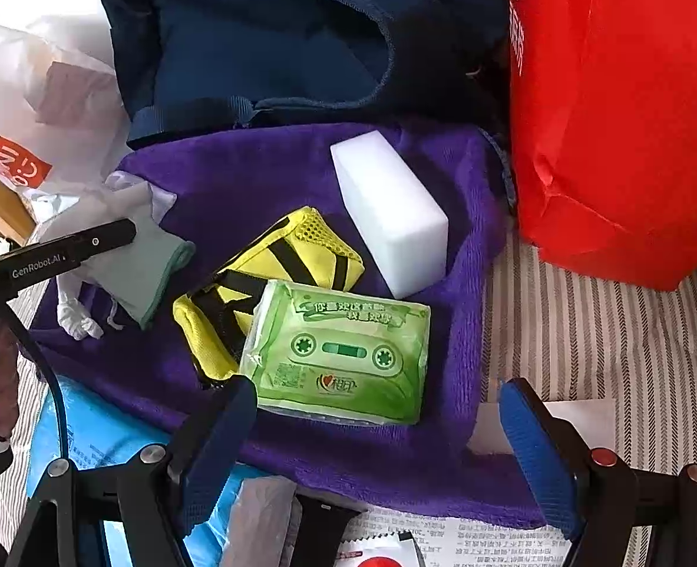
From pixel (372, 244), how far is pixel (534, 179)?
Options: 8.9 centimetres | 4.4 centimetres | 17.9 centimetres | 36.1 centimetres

8.9 centimetres

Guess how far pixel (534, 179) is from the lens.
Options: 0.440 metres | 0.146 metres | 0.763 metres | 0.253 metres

0.146 metres

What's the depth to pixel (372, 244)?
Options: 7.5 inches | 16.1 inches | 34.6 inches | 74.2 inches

7.5 inches

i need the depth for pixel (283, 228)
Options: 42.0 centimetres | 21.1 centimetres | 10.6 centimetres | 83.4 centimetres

21.1 centimetres

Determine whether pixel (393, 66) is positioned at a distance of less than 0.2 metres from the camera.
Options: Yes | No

Yes

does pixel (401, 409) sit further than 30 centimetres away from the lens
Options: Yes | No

No

